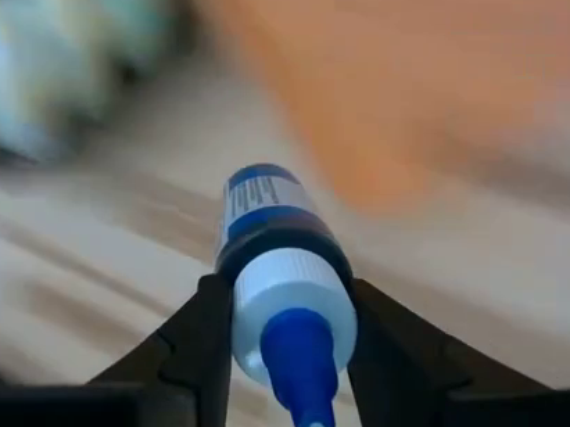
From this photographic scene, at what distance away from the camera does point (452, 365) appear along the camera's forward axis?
6.6 centimetres

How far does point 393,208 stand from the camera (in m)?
0.240

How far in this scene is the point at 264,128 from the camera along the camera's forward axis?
0.823 feet

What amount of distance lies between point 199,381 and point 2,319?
313 mm

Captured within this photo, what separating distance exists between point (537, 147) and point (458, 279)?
0.239ft

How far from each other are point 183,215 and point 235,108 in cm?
6.9

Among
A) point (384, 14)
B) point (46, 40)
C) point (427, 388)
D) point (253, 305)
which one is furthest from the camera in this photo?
point (384, 14)

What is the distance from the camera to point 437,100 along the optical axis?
230 millimetres

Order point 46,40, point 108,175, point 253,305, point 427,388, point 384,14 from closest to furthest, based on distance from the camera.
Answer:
point 427,388
point 253,305
point 46,40
point 384,14
point 108,175

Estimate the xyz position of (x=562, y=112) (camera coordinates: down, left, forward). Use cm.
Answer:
(-4.6, -12.7, 21.8)

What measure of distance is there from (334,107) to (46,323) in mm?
238

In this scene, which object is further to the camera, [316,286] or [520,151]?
[520,151]

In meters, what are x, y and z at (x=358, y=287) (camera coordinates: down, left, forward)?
(0.016, -0.016, 0.099)

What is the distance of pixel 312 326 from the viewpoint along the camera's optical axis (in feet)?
0.267

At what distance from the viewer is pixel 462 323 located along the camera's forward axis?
23.7 cm

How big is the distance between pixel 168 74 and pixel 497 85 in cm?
17.4

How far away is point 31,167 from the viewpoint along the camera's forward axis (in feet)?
0.940

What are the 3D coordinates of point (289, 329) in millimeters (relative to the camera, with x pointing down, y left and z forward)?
(21, -1, 81)

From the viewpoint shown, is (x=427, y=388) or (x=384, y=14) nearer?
(x=427, y=388)

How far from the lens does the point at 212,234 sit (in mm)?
263

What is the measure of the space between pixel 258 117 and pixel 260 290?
0.585 feet

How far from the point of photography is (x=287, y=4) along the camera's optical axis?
0.242m

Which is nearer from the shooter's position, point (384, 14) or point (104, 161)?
point (384, 14)
